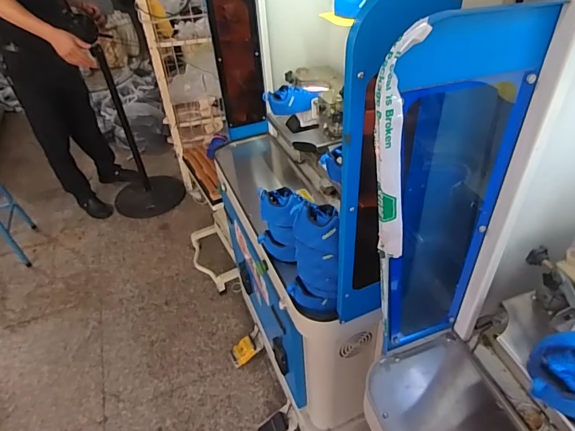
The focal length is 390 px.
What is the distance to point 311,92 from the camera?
1.172 m

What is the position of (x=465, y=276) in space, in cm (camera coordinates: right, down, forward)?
(32.6, 11.1, 69.2)

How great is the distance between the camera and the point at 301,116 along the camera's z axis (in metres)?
1.186

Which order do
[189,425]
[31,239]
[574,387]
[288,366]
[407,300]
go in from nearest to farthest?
[574,387] < [407,300] < [288,366] < [189,425] < [31,239]

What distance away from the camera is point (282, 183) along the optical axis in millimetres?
1534

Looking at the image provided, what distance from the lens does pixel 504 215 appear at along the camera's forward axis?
56.3cm

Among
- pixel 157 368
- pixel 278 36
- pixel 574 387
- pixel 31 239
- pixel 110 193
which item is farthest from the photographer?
pixel 110 193

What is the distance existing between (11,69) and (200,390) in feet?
5.223

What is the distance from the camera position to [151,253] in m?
2.151

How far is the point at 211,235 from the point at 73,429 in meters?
0.985

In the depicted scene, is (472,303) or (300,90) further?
(300,90)

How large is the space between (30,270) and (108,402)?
891 mm

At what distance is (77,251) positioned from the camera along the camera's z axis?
2222 mm

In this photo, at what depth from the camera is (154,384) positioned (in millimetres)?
1630

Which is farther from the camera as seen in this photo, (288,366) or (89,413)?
(89,413)

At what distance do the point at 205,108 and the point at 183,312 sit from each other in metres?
1.027

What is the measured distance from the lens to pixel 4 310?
1.947 metres

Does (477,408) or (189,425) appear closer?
(477,408)

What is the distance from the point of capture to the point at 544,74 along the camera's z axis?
17.32 inches

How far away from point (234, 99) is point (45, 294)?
1.290m

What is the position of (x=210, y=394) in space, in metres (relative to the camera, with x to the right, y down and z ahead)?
(-0.288, 0.684, 1.567)

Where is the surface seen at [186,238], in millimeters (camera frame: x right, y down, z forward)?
(-545, 125, 2253)

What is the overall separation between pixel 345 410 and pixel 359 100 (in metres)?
1.082
